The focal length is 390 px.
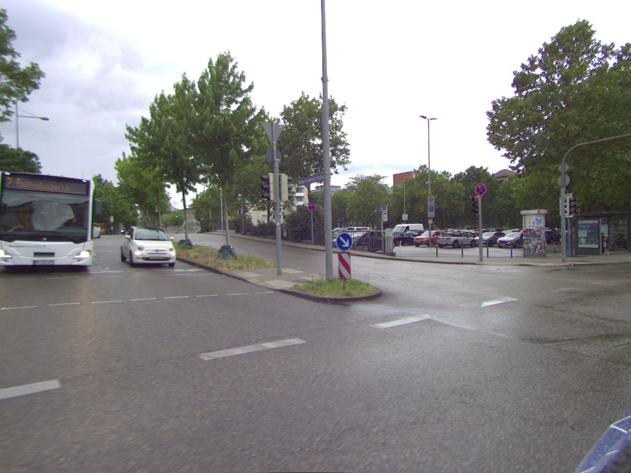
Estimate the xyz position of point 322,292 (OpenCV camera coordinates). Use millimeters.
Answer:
(152, 1228, 8924)

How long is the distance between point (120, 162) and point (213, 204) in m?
33.2

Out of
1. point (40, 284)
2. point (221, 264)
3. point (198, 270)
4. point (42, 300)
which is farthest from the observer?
point (221, 264)

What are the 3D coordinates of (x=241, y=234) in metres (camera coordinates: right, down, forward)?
(-7.73, -0.17, 40.62)

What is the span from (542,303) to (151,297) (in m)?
8.25

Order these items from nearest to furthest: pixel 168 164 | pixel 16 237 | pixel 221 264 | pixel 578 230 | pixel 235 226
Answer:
pixel 16 237 → pixel 221 264 → pixel 168 164 → pixel 578 230 → pixel 235 226

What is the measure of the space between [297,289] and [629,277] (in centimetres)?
1086

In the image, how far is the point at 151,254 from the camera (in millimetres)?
14231

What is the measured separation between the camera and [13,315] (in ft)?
21.1

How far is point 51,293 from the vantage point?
8442 millimetres

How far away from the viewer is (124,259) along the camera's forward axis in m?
16.3

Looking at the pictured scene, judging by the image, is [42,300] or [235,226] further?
[235,226]

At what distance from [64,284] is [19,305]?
2578 mm

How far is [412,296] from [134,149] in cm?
1729

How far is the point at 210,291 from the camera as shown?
365 inches

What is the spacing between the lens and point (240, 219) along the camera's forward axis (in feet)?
147

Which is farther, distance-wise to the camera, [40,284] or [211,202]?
[211,202]

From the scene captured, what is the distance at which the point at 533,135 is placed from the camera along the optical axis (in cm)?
2279

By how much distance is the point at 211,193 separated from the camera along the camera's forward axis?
59.0m

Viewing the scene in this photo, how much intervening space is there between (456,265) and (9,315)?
50.8ft

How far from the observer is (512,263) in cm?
1831

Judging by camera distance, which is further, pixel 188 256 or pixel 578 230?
pixel 578 230

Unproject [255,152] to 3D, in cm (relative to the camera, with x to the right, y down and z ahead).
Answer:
(-242, -324, 1563)
